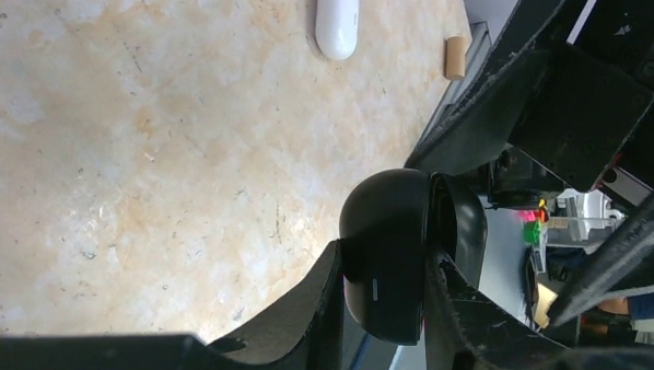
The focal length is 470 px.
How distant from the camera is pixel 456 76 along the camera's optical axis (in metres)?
0.60

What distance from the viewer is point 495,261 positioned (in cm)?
75.8

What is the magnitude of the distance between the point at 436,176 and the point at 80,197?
0.18 m

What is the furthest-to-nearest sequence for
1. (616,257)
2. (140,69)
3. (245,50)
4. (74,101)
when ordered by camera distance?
(245,50)
(140,69)
(74,101)
(616,257)

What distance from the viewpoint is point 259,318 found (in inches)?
3.61

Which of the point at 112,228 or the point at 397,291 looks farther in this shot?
the point at 112,228

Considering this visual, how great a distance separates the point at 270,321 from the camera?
0.290 feet

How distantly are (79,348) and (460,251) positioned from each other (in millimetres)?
113

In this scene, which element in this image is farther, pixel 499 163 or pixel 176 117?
pixel 499 163

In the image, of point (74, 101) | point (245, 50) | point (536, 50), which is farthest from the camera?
point (245, 50)

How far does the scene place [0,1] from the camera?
0.697 ft

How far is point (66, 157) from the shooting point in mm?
231

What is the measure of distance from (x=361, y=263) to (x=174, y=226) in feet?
0.56

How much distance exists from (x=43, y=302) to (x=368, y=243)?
167 mm

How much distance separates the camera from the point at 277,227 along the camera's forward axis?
345mm

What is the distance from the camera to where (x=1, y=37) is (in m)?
0.21

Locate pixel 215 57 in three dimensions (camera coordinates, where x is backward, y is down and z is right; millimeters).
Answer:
(-301, -78, -67)

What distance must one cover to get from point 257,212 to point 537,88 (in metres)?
0.20

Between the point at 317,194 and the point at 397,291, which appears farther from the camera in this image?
the point at 317,194

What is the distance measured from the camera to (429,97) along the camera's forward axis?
1.838ft

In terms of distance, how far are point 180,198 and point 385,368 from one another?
0.28 m

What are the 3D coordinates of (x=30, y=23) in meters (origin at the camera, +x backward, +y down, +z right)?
(-0.220, -0.069, -0.126)

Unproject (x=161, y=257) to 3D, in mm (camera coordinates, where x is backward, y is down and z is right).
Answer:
(-270, 40, -89)
